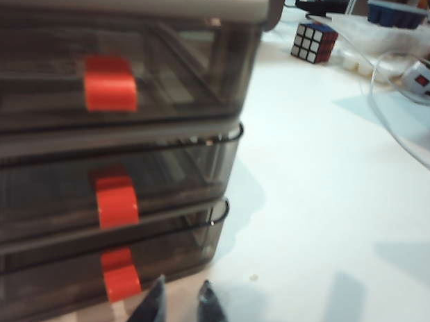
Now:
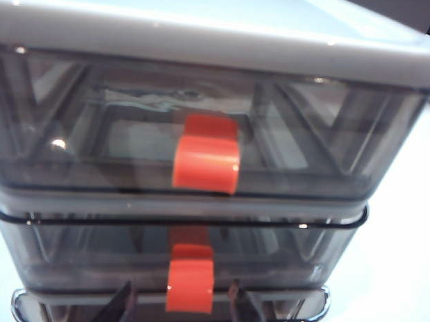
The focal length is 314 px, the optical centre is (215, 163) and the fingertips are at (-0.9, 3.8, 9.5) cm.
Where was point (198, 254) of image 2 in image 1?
[119, 184]
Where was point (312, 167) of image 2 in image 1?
[197, 100]
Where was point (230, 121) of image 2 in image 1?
[124, 60]
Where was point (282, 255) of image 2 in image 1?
[188, 181]
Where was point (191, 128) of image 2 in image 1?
[92, 65]
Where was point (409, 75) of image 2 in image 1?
[247, 14]
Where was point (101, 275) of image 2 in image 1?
[31, 223]
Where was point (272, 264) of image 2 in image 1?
[181, 189]
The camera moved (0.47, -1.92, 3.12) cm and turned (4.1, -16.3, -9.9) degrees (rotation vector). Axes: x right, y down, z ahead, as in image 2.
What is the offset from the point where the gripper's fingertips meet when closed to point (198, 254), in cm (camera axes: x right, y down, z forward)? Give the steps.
Same point in image 1: (119, 184)
Lens distortion: small
Without the rotation = (119, 184) rotated by (-4.1, 16.3, 9.9) degrees = (207, 197)
Parallax in y = 197 - 254 = -57 px
Pixels from centre = 197 - 163 = 34 px
Depth = (focal length * move down - pixels from centre * move ahead) / parallax = (314 * (-1.92) - 34 * 3.12) / (-57) = (-602.88 - 106.08) / (-57) = -708.96 / (-57) = 12.4 cm
Right of the camera = (x - centre x) * depth / focal length = (198 - 215) * 12.4 / 314 = -0.7 cm
Down from the camera = (y - centre y) * depth / focal length = (254 - 163) * 12.4 / 314 = 3.6 cm
From the fingertips = (right, down, depth) - fingertips = (-0.7, 3.6, 12.4) - (-0.9, 3.8, 9.5) = (0.2, -0.2, 2.9) cm
Would closing now pinch that exact spot? no
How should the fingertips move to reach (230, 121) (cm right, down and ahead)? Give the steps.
Same point in image 1: (124, 60)
Lens distortion: small
Without the rotation = (124, 60) rotated by (-4.1, 16.3, 9.9) degrees = (232, 81)
Parallax in y = 81 - 121 = -40 px
Pixels from centre = 81 - 163 = -82 px
Depth = (focal length * move down - pixels from centre * move ahead) / parallax = (314 * (-1.92) - (-82) * 3.12) / (-40) = (-602.88 - (-255.84)) / (-40) = -347.04 / (-40) = 8.7 cm
Right of the camera = (x - centre x) * depth / focal length = (230 - 215) * 8.7 / 314 = 0.4 cm
Down from the camera = (y - centre y) * depth / focal length = (121 - 163) * 8.7 / 314 = -1.2 cm
From the fingertips = (right, down, depth) - fingertips = (0.4, -1.2, 8.7) - (-0.9, 3.8, 9.5) = (1.3, -5.0, -0.8) cm
Would closing now pinch that exact spot? no
